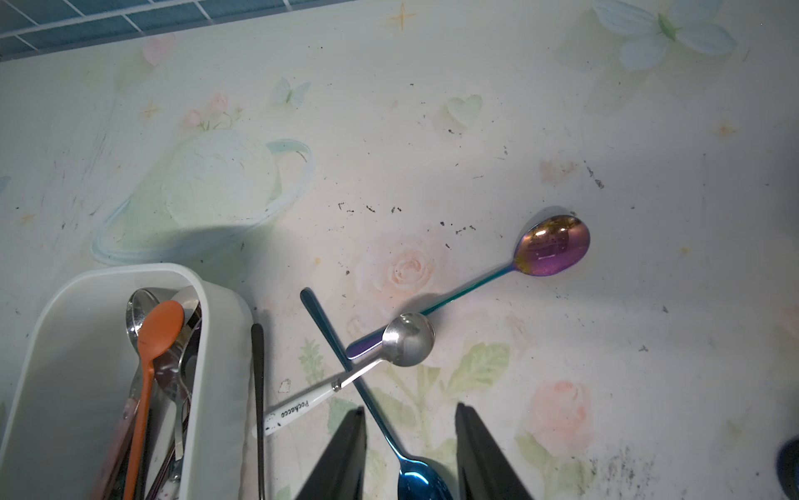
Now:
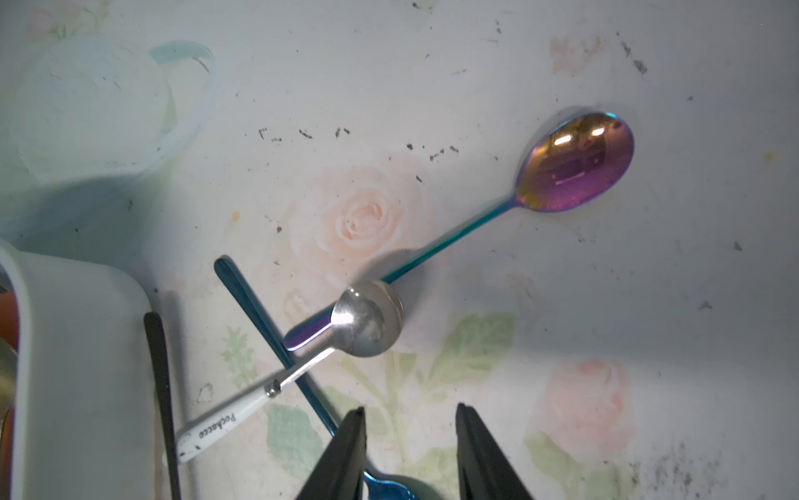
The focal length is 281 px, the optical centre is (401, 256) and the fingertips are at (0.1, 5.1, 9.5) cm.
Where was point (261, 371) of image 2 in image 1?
[327, 373]
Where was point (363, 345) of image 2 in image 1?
[405, 358]
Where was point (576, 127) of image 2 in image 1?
[550, 224]
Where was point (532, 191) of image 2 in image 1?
[524, 261]
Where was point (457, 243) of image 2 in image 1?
[472, 292]
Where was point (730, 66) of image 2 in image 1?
[660, 189]
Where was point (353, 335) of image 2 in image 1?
[397, 351]
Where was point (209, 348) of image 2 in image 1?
[290, 353]
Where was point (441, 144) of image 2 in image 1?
[464, 224]
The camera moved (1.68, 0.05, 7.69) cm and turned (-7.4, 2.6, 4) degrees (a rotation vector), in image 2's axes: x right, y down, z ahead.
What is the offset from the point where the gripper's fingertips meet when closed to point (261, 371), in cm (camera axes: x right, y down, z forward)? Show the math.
Match in image 1: (327, 373)
Lens distortion: small
With the camera's turn undone = (327, 373) rotated by (7.4, -2.6, -4) degrees = (324, 339)
Shift in x = 324 − 261 = 63 px
Pixels from centre = 324 − 401 = -77 px
Depth = (focal length × move right − pixels from centre × move ahead) ÷ shift = (281 × 1.68 − (-77) × 7.69) ÷ 63 = (472.08 − (-592.13)) ÷ 63 = 1064.21 ÷ 63 = 16.9 cm
Right of the camera ≈ -8.4 cm
Down from the camera ≈ 6.4 cm
Offset = (right, down, depth) − fingertips = (-8.4, 6.4, 16.9) − (0.1, 5.1, 9.5) = (-8.5, 1.3, 7.4) cm
If I closed now, would that point be between the fingertips? no
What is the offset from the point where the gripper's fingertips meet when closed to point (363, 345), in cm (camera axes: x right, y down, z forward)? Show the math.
Match in image 1: (405, 358)
Lens distortion: small
With the camera's turn undone = (405, 358) rotated by (7.4, -2.6, -4) degrees = (398, 319)
Shift in x = 398 − 363 = 35 px
Pixels from centre = 398 − 401 = -3 px
Depth = (focal length × move right − pixels from centre × move ahead) ÷ shift = (281 × 1.68 − (-3) × 7.69) ÷ 35 = (472.08 − (-23.07)) ÷ 35 = 495.15 ÷ 35 = 14.1 cm
Right of the camera ≈ -1.9 cm
Down from the camera ≈ 4.1 cm
Offset = (right, down, depth) − fingertips = (-1.9, 4.1, 14.1) − (0.1, 5.1, 9.5) = (-2.0, -1.0, 4.6) cm
If I closed now, would that point be between the fingertips? no
